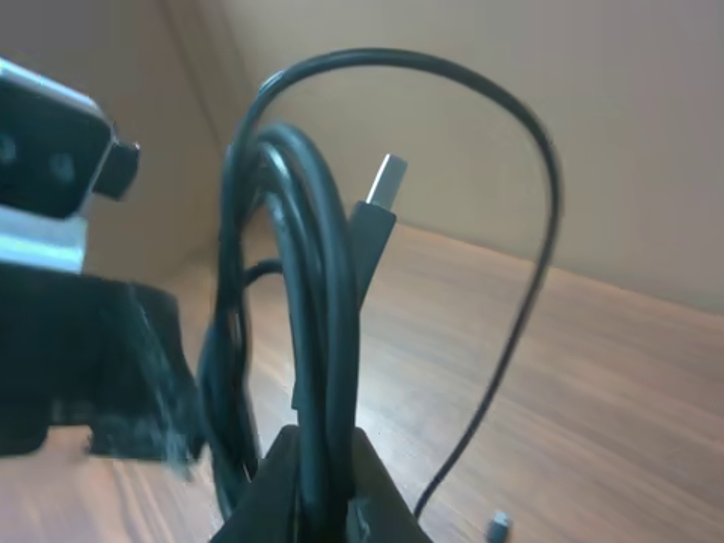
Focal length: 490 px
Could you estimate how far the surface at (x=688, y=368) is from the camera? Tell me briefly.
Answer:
Depth: 54 centimetres.
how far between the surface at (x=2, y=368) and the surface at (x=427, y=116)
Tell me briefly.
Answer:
About 67 centimetres.
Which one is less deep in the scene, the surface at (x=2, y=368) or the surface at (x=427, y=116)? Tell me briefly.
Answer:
The surface at (x=2, y=368) is closer.
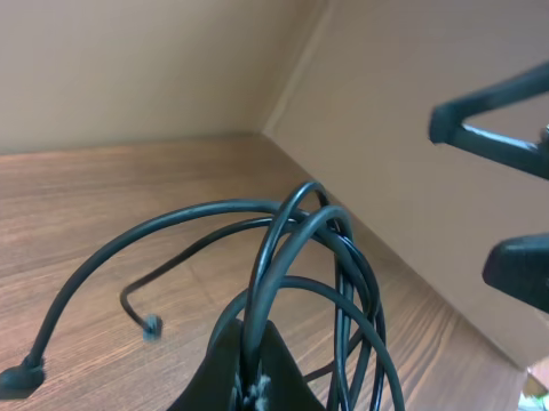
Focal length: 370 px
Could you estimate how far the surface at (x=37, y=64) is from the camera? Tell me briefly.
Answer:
Depth: 52 centimetres.
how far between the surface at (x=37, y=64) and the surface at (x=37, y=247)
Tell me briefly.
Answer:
About 27 centimetres.
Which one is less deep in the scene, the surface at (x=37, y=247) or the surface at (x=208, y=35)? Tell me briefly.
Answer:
The surface at (x=37, y=247) is closer.
